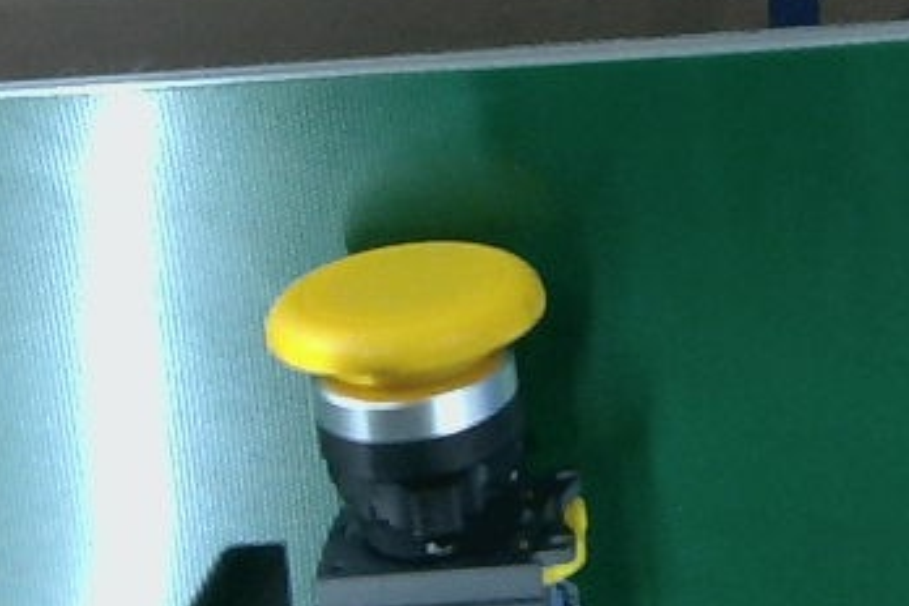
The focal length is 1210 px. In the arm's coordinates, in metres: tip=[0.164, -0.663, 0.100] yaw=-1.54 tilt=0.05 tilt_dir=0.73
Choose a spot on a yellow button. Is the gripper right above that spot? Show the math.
Yellow button: pixel (395, 317)
Spot straight below the gripper: (643, 469)
Offset right in the image ≈ -0.034 m
Offset up in the image ≈ 0.031 m
Image right, in the arm's axes = (cos(yaw), sin(yaw)) = (cos(-1.54), sin(-1.54)) = (0.031, -1.000)
Image up, in the arm's axes = (-sin(yaw), cos(yaw)) = (1.000, 0.031)
Move = offset right × image right + offset up × image up = -0.034 × (0.031, -1.000) + 0.031 × (1.000, 0.031) = (0.030, 0.035) m
Goal = tip + move = (0.164, -0.663) + (0.030, 0.035) = (0.194, -0.628) m
Length of the move = √(0.030² + 0.035²) = 0.046 m
Lined up (within 0.02 m)? 0.046 ≥ 0.02, so no
